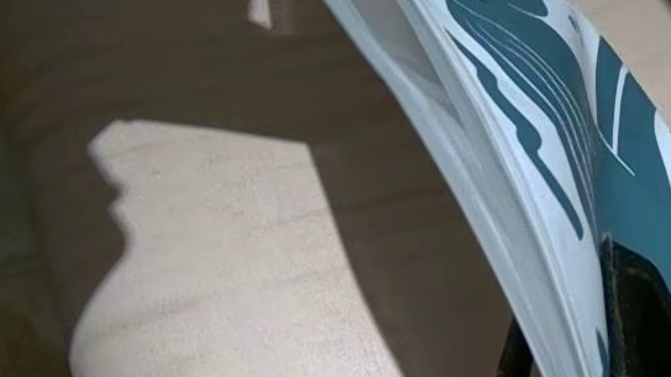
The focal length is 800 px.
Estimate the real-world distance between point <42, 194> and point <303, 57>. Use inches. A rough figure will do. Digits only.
3
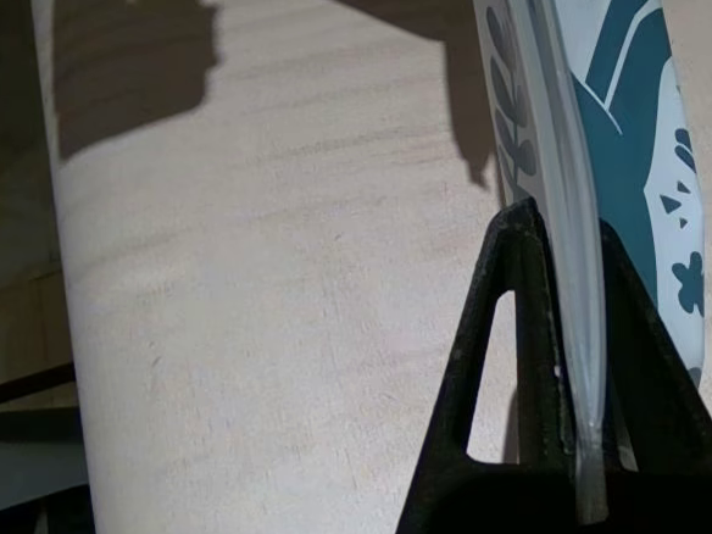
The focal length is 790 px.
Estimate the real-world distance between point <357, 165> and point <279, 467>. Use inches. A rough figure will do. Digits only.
3
